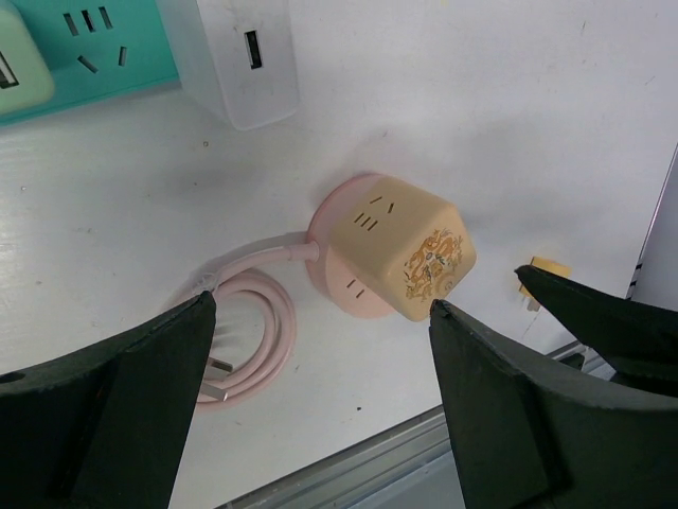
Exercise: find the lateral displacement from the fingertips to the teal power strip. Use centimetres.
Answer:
left: 8.8
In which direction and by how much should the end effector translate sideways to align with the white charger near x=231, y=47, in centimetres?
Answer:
left: 3.1
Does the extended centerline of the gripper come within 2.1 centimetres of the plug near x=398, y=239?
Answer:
no
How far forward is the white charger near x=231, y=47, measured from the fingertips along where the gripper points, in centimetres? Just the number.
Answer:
6.1
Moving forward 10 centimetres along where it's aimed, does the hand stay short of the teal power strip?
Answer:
no
